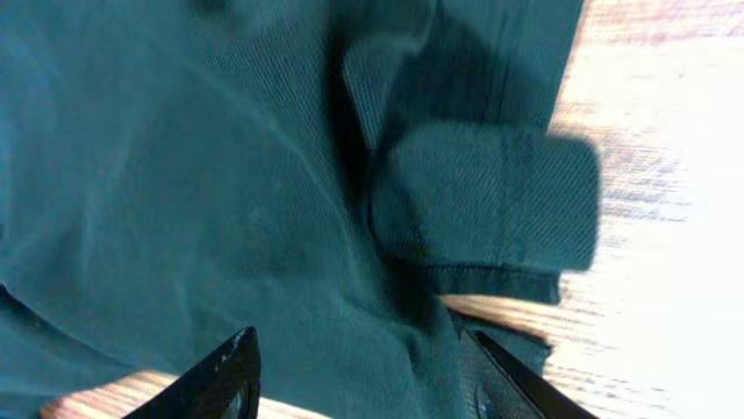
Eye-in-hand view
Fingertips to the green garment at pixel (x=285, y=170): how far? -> 7 centimetres
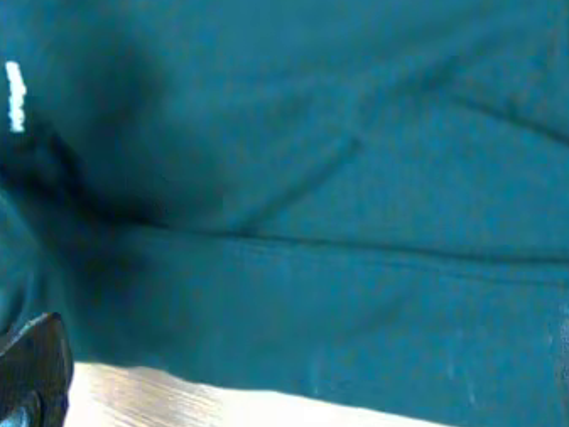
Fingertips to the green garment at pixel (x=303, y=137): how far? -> 23 centimetres
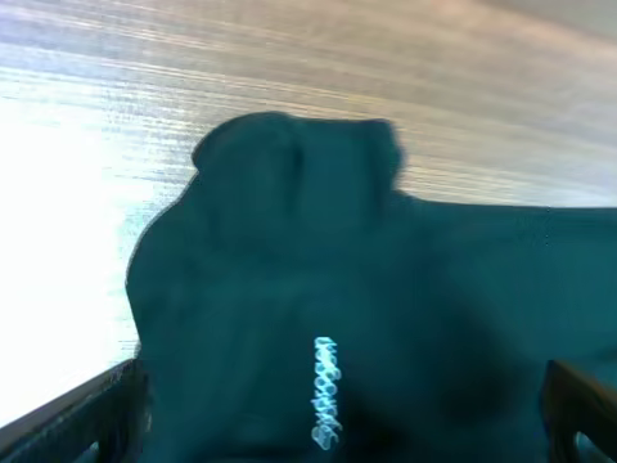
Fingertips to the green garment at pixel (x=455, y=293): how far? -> 21 centimetres
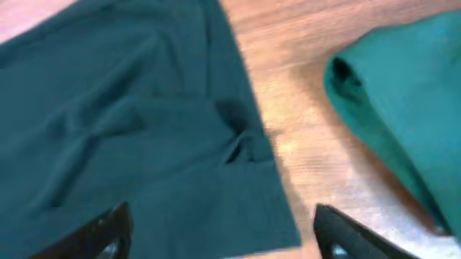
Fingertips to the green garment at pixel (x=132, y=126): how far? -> 18 centimetres
